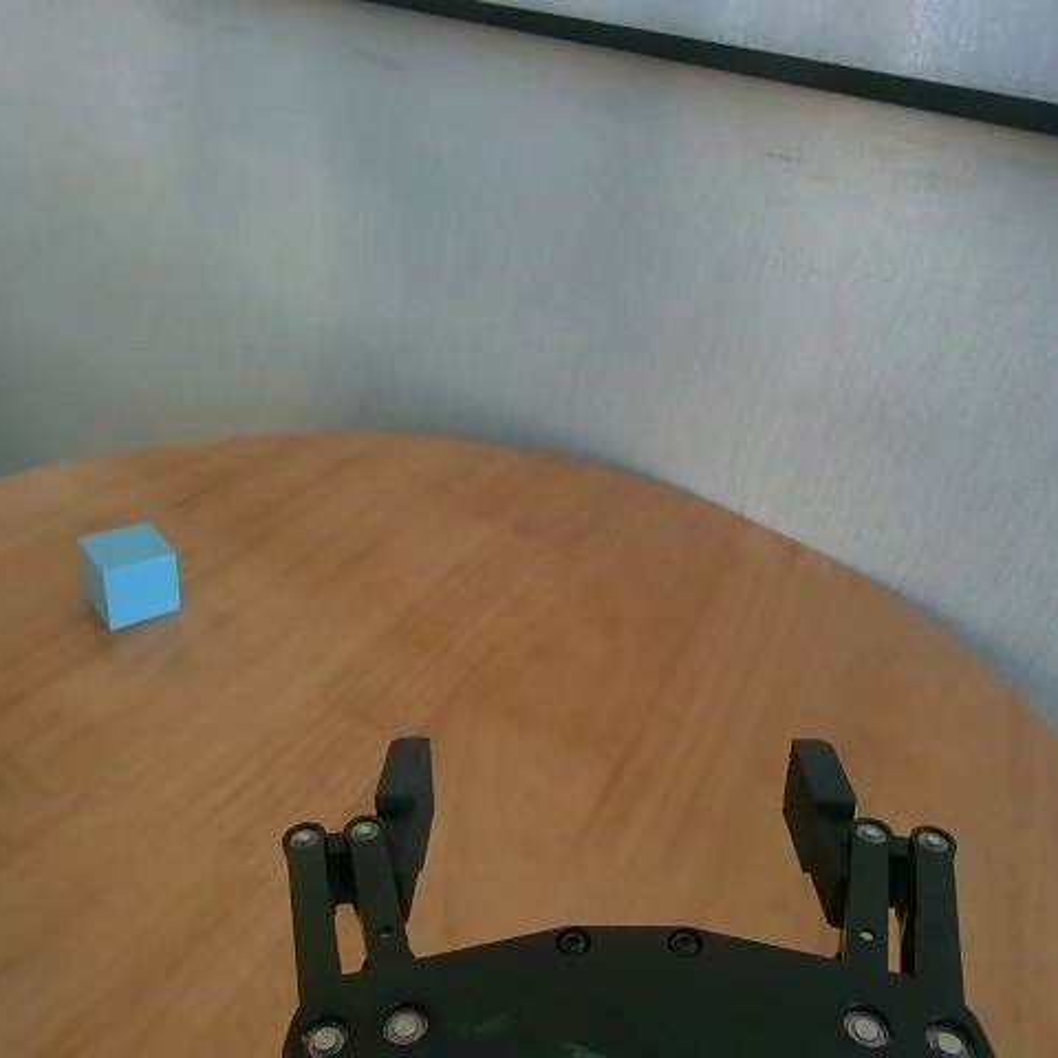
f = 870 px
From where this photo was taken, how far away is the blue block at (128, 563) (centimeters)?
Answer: 35.8 cm.
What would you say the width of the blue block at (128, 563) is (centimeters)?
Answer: 4.1 cm.
